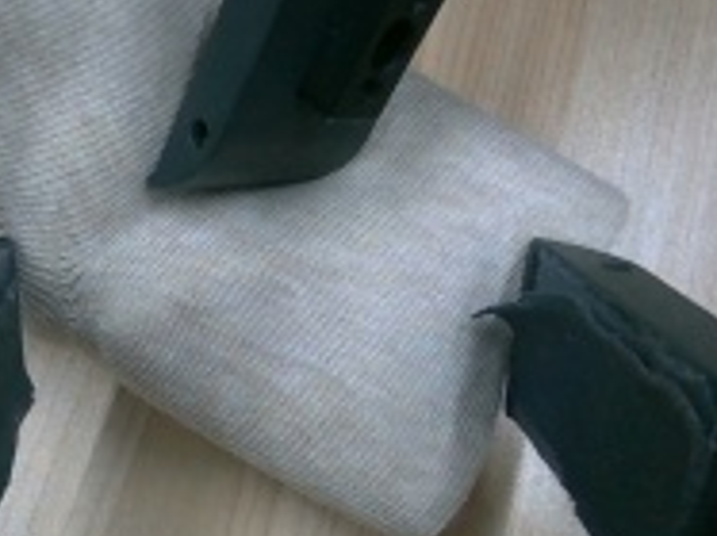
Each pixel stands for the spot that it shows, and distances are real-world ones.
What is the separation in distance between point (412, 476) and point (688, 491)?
32 millimetres

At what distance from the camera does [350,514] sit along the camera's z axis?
4.07 inches

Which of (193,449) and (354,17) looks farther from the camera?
(193,449)

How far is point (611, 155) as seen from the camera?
0.131 metres

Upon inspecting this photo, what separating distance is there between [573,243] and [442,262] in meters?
0.015

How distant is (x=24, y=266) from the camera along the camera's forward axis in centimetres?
9.1

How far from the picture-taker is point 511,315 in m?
0.091

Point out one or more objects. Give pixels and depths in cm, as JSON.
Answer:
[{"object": "cream knitted sock", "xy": [243, 262], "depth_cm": 8.8}]

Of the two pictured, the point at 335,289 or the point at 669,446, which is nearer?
the point at 669,446

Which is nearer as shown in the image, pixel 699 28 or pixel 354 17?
pixel 354 17

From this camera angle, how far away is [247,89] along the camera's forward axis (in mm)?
89

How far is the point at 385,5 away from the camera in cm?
8.6

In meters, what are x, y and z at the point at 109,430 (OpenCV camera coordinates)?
(-0.036, 0.023, 0.114)

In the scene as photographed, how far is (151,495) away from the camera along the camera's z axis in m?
0.113

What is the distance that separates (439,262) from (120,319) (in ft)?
0.118

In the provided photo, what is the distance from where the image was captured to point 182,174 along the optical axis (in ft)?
0.297

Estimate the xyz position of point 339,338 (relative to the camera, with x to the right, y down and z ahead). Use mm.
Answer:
(-2, 8, 89)
